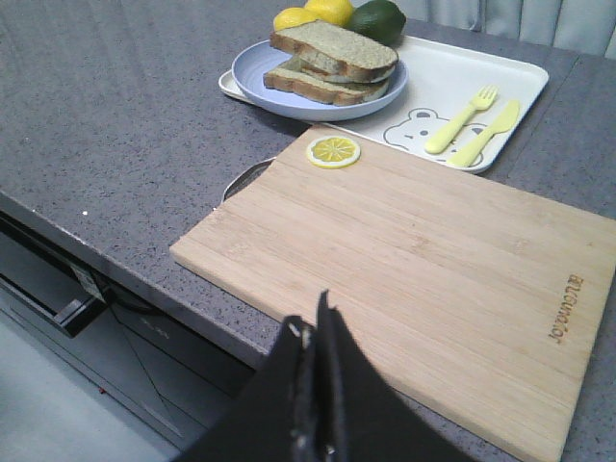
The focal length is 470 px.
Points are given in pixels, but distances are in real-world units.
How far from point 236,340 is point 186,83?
1.417 ft

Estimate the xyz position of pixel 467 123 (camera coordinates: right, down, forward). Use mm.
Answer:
(191, -113, 561)

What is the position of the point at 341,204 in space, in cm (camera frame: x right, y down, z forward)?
(3.4, -1.5, 45.2)

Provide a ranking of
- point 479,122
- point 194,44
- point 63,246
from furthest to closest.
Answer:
1. point 194,44
2. point 479,122
3. point 63,246

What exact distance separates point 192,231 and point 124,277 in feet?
0.25

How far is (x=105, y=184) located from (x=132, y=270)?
139mm

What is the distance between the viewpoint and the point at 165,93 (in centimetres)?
65.5

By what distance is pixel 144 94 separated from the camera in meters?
0.66

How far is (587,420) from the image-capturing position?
0.31 m

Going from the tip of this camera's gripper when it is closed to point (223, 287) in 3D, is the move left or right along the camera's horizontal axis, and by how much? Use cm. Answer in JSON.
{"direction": "left", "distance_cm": 7.2}

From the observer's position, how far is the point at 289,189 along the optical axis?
471mm

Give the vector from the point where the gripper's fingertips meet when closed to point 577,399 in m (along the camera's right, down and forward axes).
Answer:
(0.172, 0.084, 0.191)

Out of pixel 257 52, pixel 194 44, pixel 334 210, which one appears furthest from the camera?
pixel 194 44

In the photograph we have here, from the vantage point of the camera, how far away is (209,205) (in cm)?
48.5

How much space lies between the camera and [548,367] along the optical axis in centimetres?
32.4

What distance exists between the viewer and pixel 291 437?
0.217ft

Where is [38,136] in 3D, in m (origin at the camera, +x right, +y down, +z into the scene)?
(-0.331, -0.104, 0.592)

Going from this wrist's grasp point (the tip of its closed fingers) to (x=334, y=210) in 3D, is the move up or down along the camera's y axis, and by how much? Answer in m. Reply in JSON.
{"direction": "up", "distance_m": 0.041}

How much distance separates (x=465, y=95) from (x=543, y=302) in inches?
13.16

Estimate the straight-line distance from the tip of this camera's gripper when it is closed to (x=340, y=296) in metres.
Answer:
0.26

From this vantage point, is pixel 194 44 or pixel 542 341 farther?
pixel 194 44

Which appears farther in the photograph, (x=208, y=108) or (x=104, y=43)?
(x=104, y=43)

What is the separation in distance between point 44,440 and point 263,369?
1.31 m

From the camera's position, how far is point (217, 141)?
568mm

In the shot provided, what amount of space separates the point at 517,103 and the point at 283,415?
598 millimetres

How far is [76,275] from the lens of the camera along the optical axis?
0.57 meters
